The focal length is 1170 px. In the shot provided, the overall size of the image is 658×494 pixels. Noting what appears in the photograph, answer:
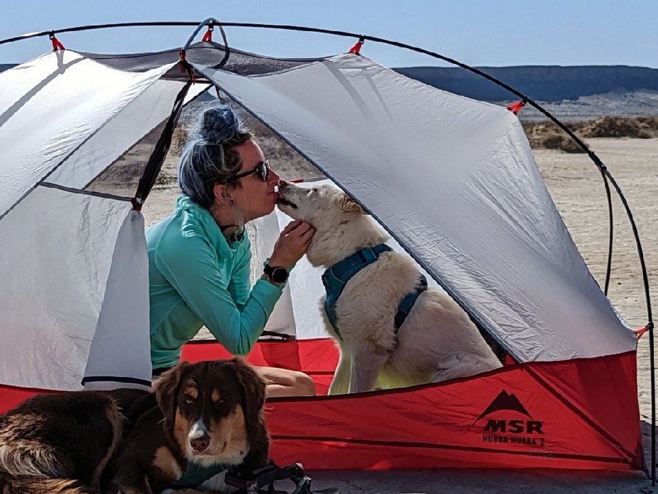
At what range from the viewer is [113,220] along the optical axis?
6.46 metres

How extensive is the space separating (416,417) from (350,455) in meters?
0.32

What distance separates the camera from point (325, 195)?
216 inches

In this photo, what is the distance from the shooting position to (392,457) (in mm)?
5061

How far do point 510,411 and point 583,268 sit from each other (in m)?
0.75

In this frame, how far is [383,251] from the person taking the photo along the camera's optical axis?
18.3 feet

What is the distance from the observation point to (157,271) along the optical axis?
16.0 feet

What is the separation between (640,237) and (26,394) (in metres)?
9.88

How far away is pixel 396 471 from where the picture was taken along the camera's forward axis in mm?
5033

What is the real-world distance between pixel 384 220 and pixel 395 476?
3.56 ft

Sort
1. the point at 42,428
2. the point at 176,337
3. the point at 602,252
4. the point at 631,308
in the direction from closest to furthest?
the point at 42,428, the point at 176,337, the point at 631,308, the point at 602,252

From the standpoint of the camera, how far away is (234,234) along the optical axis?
16.5ft

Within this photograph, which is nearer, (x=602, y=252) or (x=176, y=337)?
(x=176, y=337)

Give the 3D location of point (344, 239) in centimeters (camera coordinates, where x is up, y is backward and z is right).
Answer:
(4, -555, 7)

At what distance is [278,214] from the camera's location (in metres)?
7.72

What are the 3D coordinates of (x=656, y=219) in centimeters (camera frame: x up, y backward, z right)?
(37, -1579, 434)

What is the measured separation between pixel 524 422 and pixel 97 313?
238cm

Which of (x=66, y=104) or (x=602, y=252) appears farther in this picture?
(x=602, y=252)

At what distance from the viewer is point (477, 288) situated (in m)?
4.84

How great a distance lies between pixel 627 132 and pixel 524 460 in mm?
40849

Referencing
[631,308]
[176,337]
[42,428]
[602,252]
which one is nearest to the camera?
[42,428]

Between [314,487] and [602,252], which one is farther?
[602,252]

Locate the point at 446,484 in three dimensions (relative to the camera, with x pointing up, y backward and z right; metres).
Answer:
(-0.96, -4.83, 0.48)
